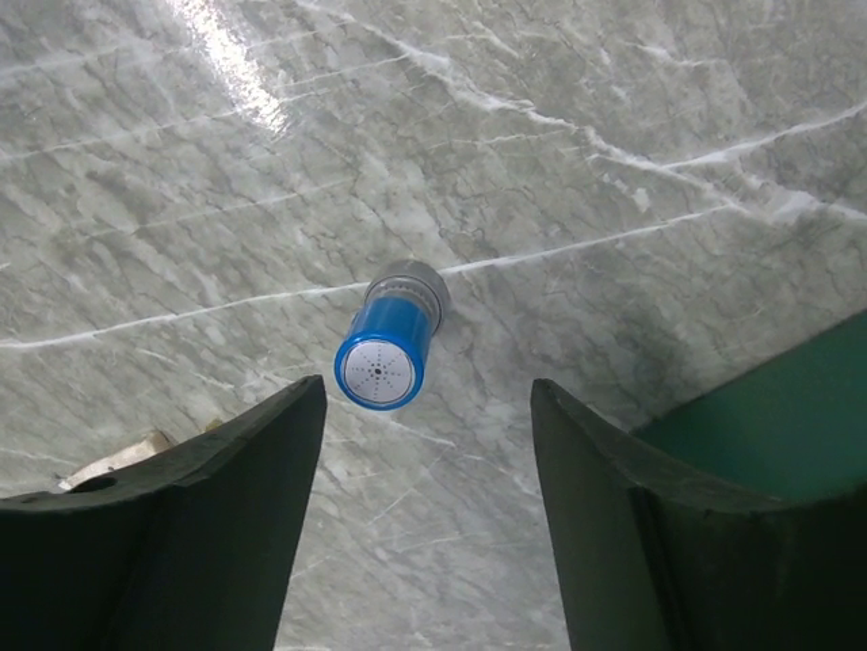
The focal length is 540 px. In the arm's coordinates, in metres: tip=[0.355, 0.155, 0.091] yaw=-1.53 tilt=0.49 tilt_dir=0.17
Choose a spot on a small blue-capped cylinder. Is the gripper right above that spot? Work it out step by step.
Small blue-capped cylinder: at (381, 360)
Where the gripper would land: (431, 360)
Gap right in the image ~ -0.014 m
Gap up in the image ~ 0.004 m
Image right, in the arm's axes = (cos(yaw), sin(yaw)) = (cos(-1.53), sin(-1.53)) = (0.041, -0.999)
Image up, in the arm's axes = (-sin(yaw), cos(yaw)) = (0.999, 0.041)
Move = gap right * image right + gap up * image up = -0.014 * (0.041, -0.999) + 0.004 * (0.999, 0.041) = (0.003, 0.014) m
Goal = tip + move = (0.355, 0.155) + (0.003, 0.014) = (0.358, 0.169) m
Length of the move = sqrt(0.003**2 + 0.014**2) = 0.014 m
Lined up (within 0.02 m)? 0.014 < 0.02, so yes
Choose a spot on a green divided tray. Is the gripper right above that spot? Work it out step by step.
Green divided tray: at (780, 433)
Where the gripper would land: (431, 360)
Gap right in the image ~ 0.119 m
Gap up in the image ~ -0.031 m
Image right, in the arm's axes = (cos(yaw), sin(yaw)) = (cos(-1.53), sin(-1.53)) = (0.041, -0.999)
Image up, in the arm's axes = (-sin(yaw), cos(yaw)) = (0.999, 0.041)
Move = gap right * image right + gap up * image up = 0.119 * (0.041, -0.999) + (-0.031) * (0.999, 0.041) = (-0.026, -0.120) m
Goal = tip + move = (0.355, 0.155) + (-0.026, -0.120) = (0.329, 0.035) m
Length of the move = sqrt((-0.026)**2 + (-0.120)**2) = 0.123 m
Lined up (within 0.02 m)? 0.123 >= 0.02, so no
